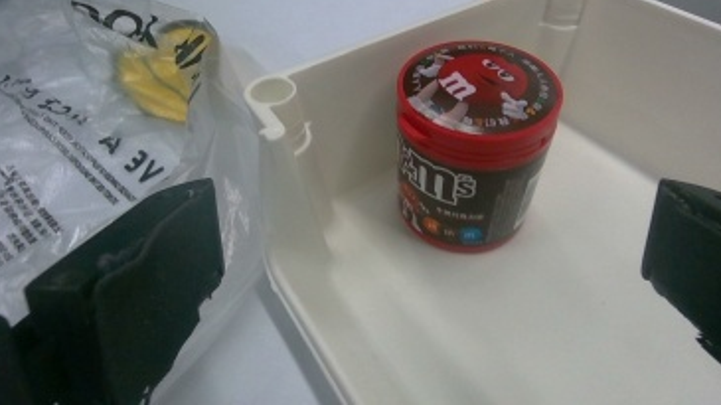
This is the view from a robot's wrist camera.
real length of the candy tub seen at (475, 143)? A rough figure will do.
Approximately 9 centimeters.

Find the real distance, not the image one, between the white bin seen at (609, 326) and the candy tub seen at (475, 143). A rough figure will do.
Approximately 10 centimeters.

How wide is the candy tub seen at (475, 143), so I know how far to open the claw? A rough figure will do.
Approximately 6 centimeters.

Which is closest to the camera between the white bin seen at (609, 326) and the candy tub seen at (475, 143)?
The candy tub.

